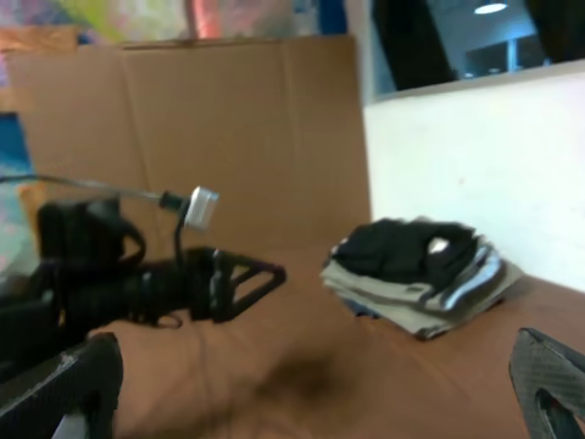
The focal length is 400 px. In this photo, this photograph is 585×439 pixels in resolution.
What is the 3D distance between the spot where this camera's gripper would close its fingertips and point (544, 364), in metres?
0.050

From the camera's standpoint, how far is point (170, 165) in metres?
0.976

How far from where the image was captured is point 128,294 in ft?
1.248

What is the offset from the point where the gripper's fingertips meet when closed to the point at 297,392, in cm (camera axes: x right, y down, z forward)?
(0.3, 18.4, 40.6)

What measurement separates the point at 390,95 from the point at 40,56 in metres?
0.805

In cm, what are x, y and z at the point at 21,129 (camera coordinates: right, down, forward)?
(-62.8, -20.8, 94.5)

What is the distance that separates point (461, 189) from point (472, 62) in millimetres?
267

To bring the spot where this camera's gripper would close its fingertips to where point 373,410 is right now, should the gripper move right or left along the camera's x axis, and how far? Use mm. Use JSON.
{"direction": "right", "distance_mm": 89}

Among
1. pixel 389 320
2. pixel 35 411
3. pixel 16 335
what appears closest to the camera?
pixel 35 411

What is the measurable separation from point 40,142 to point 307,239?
68.1 centimetres

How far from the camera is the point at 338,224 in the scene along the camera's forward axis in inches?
45.53

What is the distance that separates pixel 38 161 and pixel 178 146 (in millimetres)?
299

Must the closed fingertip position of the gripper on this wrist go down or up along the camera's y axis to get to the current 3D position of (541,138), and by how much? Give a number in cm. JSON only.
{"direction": "up", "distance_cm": 17.3}

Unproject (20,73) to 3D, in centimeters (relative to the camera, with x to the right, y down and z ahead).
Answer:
(-57.5, -30.8, 85.9)

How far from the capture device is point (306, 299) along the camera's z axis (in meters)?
0.753

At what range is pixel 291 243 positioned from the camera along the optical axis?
1116mm

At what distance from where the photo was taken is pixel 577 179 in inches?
23.80

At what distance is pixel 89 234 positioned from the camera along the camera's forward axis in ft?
1.176

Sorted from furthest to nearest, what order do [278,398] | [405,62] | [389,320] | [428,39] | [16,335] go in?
1. [405,62]
2. [428,39]
3. [389,320]
4. [278,398]
5. [16,335]

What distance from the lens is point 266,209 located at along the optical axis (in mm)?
1074

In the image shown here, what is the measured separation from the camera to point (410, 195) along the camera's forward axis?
101.1 centimetres

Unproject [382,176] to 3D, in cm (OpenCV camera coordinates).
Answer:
(25.6, -12.3, 111.2)

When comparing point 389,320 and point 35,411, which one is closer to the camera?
point 35,411

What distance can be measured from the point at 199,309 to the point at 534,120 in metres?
0.627

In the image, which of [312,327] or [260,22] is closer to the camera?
[312,327]

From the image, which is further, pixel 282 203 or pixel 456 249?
pixel 282 203

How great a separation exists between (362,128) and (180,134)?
497 millimetres
